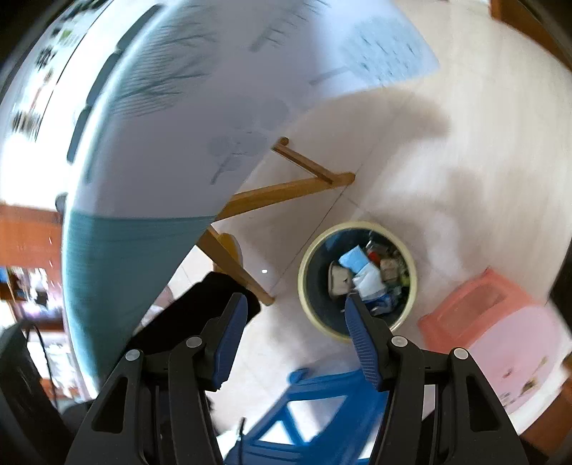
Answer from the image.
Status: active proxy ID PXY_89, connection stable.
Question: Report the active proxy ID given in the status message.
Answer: PXY_89

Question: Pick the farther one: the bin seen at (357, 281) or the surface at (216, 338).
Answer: The bin seen at (357, 281)

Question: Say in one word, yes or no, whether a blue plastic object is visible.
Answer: Yes

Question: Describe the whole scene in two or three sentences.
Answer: A round bin holding crumpled litter sits on a pale tiled floor, with wooden legs beside it and a pale and teal patterned cloth surface above. A blue plastic object and a pink plastic object stand nearby. Black gripper fingers reach in from the bottom edge.

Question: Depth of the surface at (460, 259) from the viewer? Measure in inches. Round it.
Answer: Roughly 22 inches

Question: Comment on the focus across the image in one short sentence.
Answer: The image is somewhat soft, with noticeable blur towards the edges.

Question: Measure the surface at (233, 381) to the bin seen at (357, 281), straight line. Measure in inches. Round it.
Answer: Roughly 34 inches

